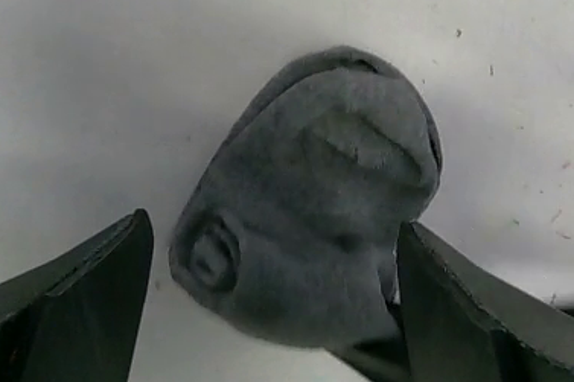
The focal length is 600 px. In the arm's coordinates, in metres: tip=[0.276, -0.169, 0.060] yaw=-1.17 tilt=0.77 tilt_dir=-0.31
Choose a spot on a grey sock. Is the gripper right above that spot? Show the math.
Grey sock: pixel (308, 191)
Where the gripper would land: (196, 172)
Gap right in the picture ≈ 0.037 m
Gap up in the picture ≈ -0.012 m
Picture right, in the arm's axes = (cos(yaw), sin(yaw)) = (cos(-1.17), sin(-1.17)) = (0.390, -0.921)
Picture up, in the arm's axes = (-sin(yaw), cos(yaw)) = (0.921, 0.390)
Move = gap right * picture right + gap up * picture up = 0.037 * (0.390, -0.921) + (-0.012) * (0.921, 0.390) = (0.003, -0.039) m
Goal = tip + move = (0.276, -0.169) + (0.003, -0.039) = (0.279, -0.208) m
Distance to move = sqrt(0.003^2 + (-0.039)^2) = 0.039 m
Lined up (within 0.02 m)? 0.039 >= 0.02, so no
